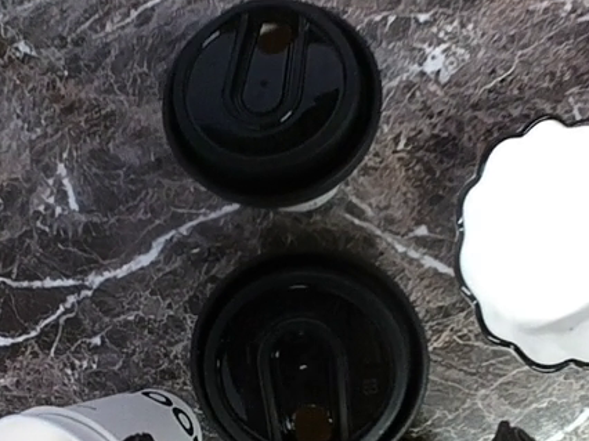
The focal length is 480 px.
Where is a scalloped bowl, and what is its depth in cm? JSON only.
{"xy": [564, 260], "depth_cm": 26.1}
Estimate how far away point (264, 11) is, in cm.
17.3
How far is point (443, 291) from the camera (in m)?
0.274
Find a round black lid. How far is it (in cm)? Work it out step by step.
Location: (309, 350)
Opposite edges: (192, 364), (426, 364)
Size in the image = 426 - 192 = 234 px
Real size ≈ 8.5 cm
Depth = focal length · real size / size in the image = 480 · 8.5 / 234 = 17.4 cm
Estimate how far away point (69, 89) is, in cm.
31.3
